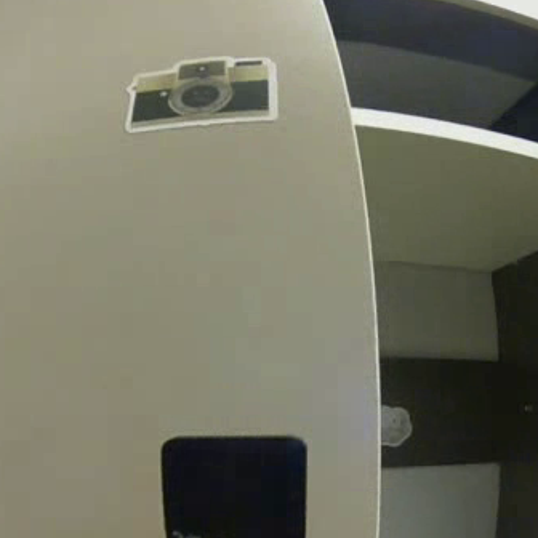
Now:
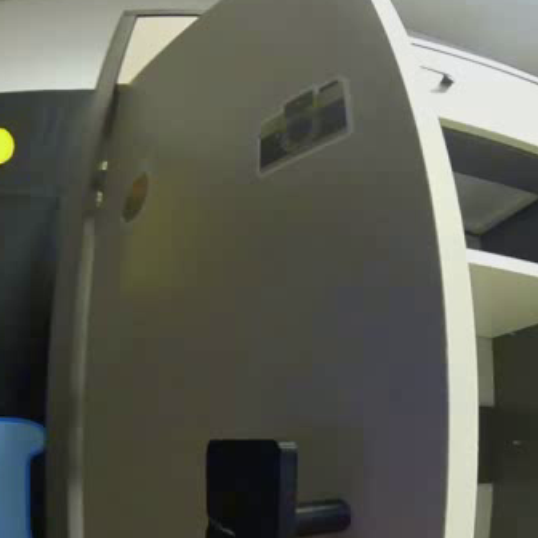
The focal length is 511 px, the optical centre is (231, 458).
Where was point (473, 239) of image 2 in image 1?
[458, 150]
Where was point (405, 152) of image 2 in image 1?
moved
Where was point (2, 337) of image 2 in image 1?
out of view
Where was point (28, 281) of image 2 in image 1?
out of view
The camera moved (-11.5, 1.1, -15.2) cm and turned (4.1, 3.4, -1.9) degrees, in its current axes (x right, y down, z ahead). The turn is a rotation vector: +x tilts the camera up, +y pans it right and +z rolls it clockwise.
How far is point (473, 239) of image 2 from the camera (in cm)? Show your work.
In image 1: (458, 150)
Lens distortion: too large to triangulate
Depth ≈ 63.8 cm
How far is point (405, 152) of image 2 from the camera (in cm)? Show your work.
In image 1: it moved, so can't triangulate
Depth ≈ 12.1 cm
